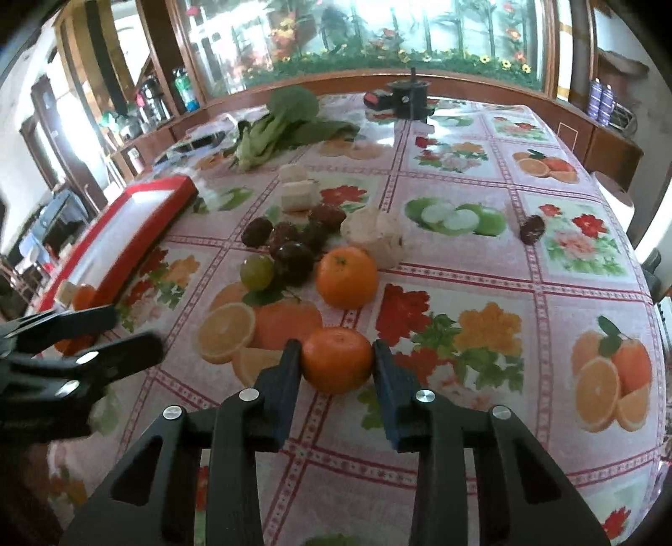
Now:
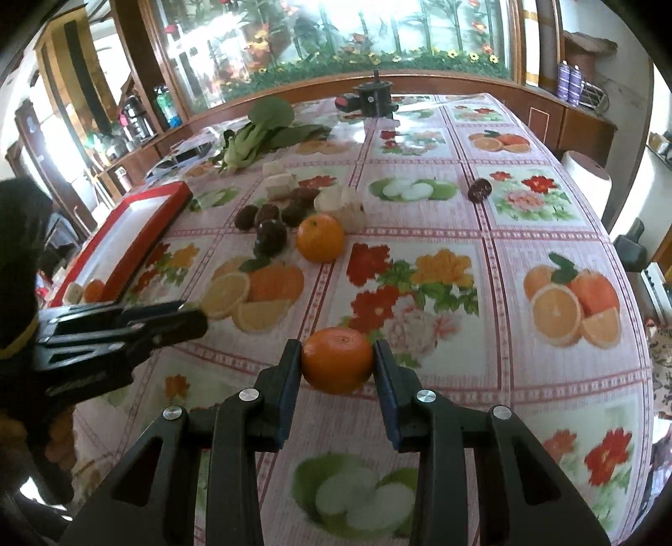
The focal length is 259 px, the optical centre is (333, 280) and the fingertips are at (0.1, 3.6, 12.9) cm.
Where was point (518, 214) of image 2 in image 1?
[570, 263]
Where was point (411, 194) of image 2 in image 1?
[454, 223]
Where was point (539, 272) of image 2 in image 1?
[587, 340]
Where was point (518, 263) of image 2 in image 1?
[568, 328]
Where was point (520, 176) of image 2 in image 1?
[570, 212]
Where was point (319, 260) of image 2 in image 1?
[344, 305]
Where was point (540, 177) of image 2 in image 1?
[590, 216]
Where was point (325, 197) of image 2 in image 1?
[356, 223]
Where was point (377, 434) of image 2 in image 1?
[394, 521]
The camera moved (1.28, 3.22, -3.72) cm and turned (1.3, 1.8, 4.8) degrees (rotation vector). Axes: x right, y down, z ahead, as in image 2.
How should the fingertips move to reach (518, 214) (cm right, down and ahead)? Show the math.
Same point in image 1: (570, 263)
Lens distortion: too large to triangulate
Depth ≈ 17.6 cm
Right of the camera ≈ 15.8 cm
Down from the camera ≈ -5.7 cm
From the fingertips = (right, down, depth) - fingertips = (15.8, -5.7, 17.6) - (0.1, 3.6, 12.9) = (15.7, -9.3, 4.7) cm
Between the fingers? no
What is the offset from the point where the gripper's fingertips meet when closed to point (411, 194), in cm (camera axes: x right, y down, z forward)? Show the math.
Same point in image 1: (454, 223)
Lens distortion: too large to triangulate
Depth ≈ 22.4 cm
Right of the camera ≈ 7.2 cm
Down from the camera ≈ -8.0 cm
From the fingertips = (right, down, depth) - fingertips = (7.2, -8.0, 22.4) - (0.1, 3.6, 12.9) = (7.1, -11.6, 9.5) cm
Between the fingers? no
